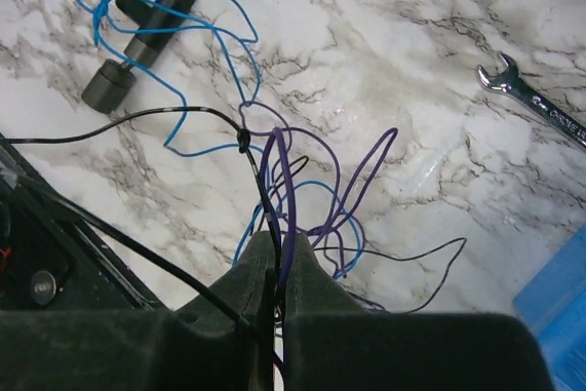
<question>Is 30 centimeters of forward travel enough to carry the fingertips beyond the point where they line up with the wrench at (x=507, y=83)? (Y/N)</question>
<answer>Y.</answer>
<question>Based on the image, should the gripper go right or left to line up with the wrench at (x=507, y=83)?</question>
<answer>Right.</answer>
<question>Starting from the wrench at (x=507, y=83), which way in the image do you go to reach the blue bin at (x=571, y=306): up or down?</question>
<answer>Down.</answer>
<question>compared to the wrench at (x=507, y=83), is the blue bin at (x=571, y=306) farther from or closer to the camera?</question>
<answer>Closer.</answer>
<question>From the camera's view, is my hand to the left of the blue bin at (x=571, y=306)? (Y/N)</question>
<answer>Y.</answer>
